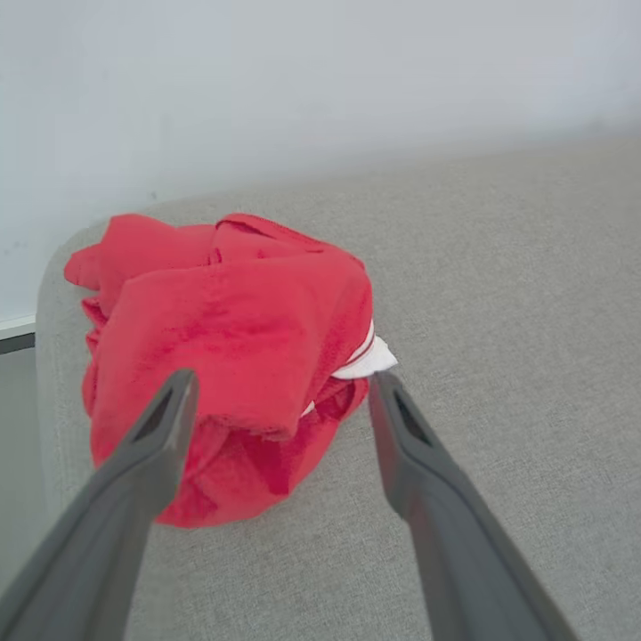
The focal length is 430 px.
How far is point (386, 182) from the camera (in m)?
0.441
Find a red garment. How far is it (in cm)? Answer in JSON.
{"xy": [231, 299], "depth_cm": 19.5}
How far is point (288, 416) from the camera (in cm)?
18.5
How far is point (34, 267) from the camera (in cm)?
58.3
